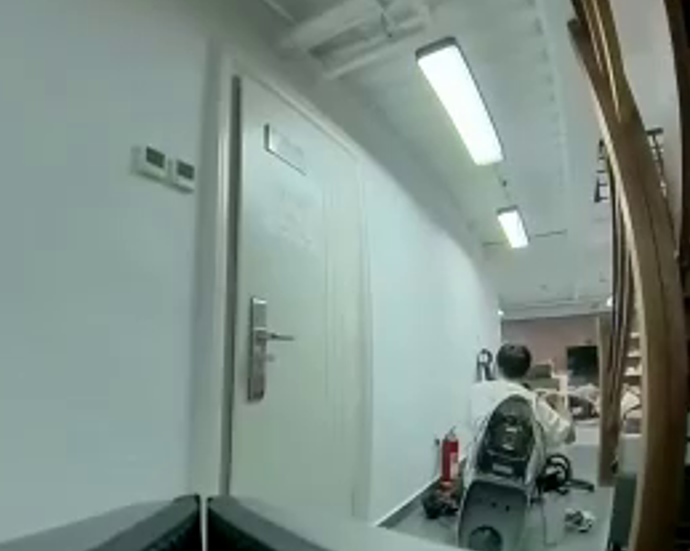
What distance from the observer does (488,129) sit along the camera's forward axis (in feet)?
8.612

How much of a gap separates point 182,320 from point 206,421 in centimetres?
32.2

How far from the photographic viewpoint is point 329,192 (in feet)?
6.613

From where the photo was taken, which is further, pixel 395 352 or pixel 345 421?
pixel 395 352

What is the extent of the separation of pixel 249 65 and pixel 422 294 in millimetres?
2111

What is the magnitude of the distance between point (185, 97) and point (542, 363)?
5634 mm

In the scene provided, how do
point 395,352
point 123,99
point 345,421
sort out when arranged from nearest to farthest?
point 123,99, point 345,421, point 395,352

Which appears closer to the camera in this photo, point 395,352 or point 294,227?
point 294,227

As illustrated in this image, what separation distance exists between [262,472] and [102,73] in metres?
1.418

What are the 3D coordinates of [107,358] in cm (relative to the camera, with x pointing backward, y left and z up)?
(-86.5, 57.7, -21.0)

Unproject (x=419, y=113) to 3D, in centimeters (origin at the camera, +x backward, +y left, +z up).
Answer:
(-300.6, -58.6, 118.0)

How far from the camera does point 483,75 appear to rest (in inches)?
104.30

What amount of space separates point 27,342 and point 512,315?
595.4cm

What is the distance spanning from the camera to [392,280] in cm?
263.4

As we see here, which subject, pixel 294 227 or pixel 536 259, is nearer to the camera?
pixel 294 227

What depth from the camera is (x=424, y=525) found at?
7.954 feet

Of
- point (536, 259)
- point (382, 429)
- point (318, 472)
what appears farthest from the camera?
point (536, 259)

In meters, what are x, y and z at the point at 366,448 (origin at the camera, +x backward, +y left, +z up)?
(-2.049, -0.142, -0.885)

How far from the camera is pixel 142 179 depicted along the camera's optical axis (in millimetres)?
1033

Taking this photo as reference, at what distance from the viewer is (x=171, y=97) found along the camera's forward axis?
3.872 feet

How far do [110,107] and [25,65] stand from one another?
26.8 cm

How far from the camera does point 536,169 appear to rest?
3.953 m

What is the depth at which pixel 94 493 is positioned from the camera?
77.2 centimetres
